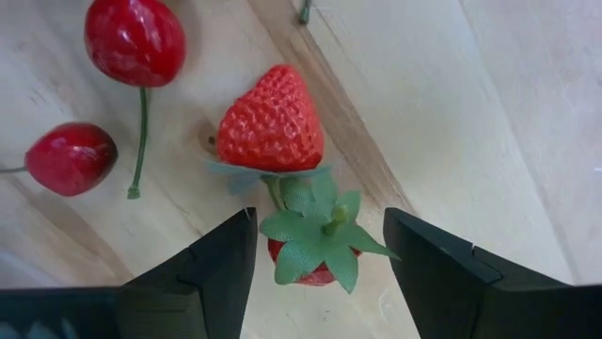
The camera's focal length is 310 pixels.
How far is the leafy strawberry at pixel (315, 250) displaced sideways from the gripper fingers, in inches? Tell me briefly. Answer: That's 0.2 in to the left.
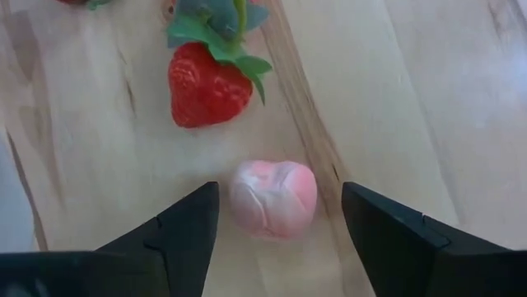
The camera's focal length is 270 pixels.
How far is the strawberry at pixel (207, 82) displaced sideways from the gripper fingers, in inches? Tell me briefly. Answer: That's 1.1 in to the left.
